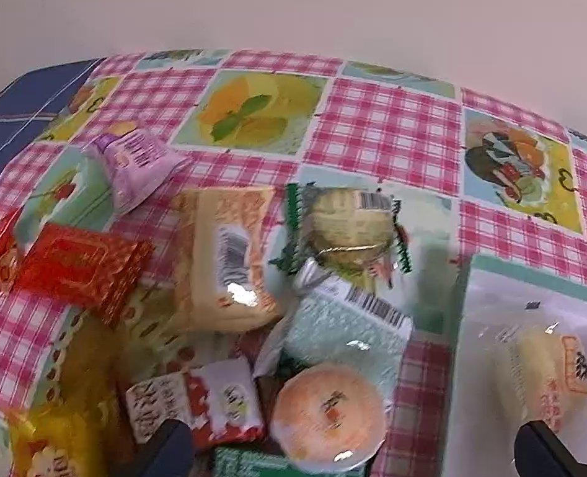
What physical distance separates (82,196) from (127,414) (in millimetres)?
200

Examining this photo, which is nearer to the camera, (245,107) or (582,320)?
(582,320)

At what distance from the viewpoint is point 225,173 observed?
287 millimetres

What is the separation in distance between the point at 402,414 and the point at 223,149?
0.780ft

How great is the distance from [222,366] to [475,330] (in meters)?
0.144

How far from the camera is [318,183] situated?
0.277 m

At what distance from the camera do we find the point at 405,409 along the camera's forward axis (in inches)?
7.00

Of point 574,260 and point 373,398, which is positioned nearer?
point 373,398

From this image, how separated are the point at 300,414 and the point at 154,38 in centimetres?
47.1

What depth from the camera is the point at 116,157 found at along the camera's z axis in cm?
25.9

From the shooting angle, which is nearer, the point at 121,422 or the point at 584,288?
the point at 121,422

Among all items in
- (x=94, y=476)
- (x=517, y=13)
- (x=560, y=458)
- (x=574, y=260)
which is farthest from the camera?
(x=517, y=13)

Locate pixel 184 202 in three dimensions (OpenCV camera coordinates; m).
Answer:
(-0.067, -0.024, 0.227)

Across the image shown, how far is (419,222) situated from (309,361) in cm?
13.8

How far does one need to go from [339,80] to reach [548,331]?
29.1cm

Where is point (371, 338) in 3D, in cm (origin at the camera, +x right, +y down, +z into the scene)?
(3.7, 4.8, 17.5)

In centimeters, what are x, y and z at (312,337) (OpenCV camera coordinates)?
(0.8, 4.5, 16.9)

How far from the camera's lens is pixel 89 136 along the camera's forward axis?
34.0cm

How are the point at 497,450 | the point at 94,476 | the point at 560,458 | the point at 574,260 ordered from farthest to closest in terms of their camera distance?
the point at 574,260 > the point at 497,450 > the point at 94,476 > the point at 560,458

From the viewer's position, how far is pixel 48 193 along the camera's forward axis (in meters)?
0.292

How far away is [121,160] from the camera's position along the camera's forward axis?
0.841ft

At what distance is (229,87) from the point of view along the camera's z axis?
35.5cm

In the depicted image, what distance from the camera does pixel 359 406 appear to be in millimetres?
147
